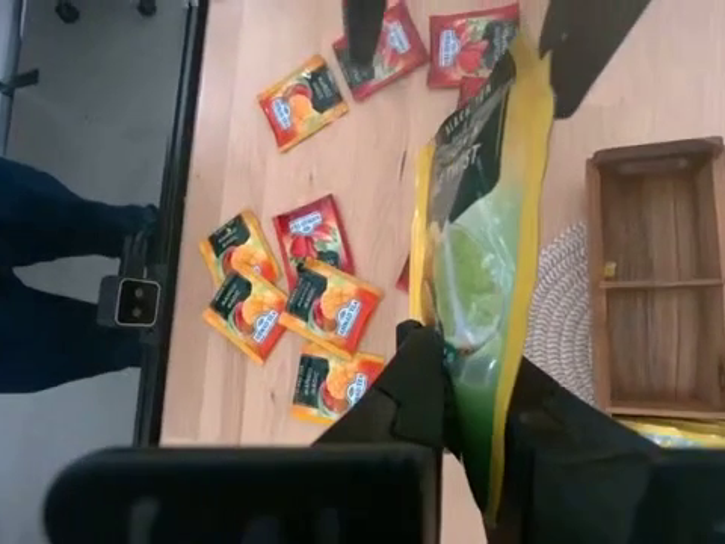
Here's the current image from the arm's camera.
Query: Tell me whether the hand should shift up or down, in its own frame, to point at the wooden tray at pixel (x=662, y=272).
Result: Down
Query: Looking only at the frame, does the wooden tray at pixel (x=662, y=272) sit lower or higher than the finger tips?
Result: Higher
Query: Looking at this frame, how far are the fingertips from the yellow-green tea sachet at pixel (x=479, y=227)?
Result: Roughly 3.5 cm
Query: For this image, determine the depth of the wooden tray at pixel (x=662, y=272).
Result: Roughly 33.1 cm
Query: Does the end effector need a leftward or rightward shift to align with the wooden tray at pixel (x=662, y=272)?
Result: Right
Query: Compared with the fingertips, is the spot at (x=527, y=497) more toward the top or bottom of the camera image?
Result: Bottom
